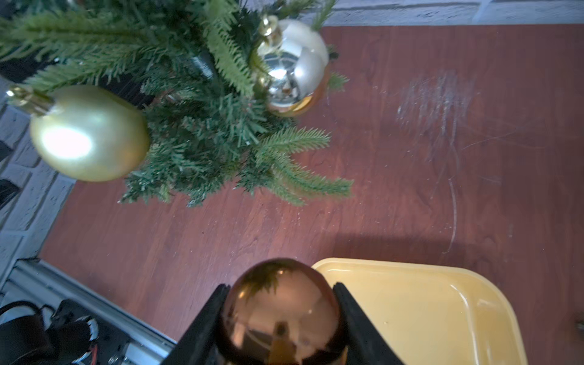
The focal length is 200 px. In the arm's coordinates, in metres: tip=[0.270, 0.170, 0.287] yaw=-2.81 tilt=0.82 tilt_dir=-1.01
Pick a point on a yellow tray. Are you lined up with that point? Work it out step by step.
Yellow tray: at (411, 309)
Where the gripper would land if lowered vertically: (283, 296)
Offset right in the image ≈ 0.131 m
Offset up in the image ≈ -0.053 m
Image right, in the arm's axes = (cos(yaw), sin(yaw)) = (cos(-2.81), sin(-2.81)) = (-0.946, -0.326)
Image up, in the arm's axes = (-sin(yaw), cos(yaw)) = (0.326, -0.946)
Move = offset right · image right + offset up · image up = 0.131 · (-0.946, -0.326) + (-0.053) · (0.326, -0.946) = (-0.141, 0.007) m
New position = tip + move = (0.270, 0.170) + (-0.141, 0.007) = (0.129, 0.177) m
Distance to move = √((-0.141)² + 0.007²) = 0.141 m
Lined up (within 0.02 m)? 0.141 ≥ 0.02, so no
